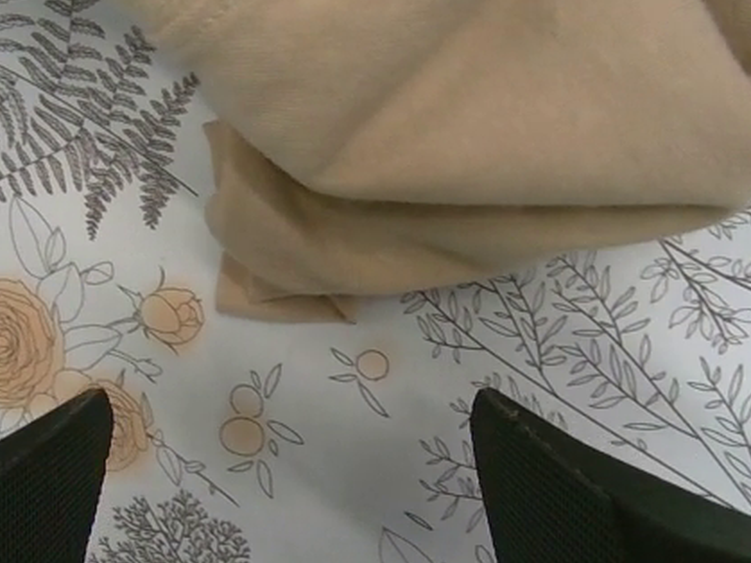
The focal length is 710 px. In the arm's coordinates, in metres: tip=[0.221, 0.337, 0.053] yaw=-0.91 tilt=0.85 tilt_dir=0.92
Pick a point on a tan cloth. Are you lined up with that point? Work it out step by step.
Tan cloth: pixel (468, 79)
Going straight down, the gripper lands at: (332, 380)
Error right in the image ≈ 0.036 m
Error up in the image ≈ 0.062 m
Image right, in the arm's axes = (cos(yaw), sin(yaw)) = (cos(-0.91), sin(-0.91)) = (0.614, -0.790)
Image up, in the arm's axes = (-sin(yaw), cos(yaw)) = (0.790, 0.614)
Move = error right · image right + error up · image up = 0.036 · (0.614, -0.790) + 0.062 · (0.790, 0.614) = (0.071, 0.010) m
Target = tip + move = (0.221, 0.337) + (0.071, 0.010) = (0.292, 0.347) m
Length of the move = √(0.071² + 0.010²) = 0.072 m
Lined up (within 0.02 m)? 0.072 ≥ 0.02, so no
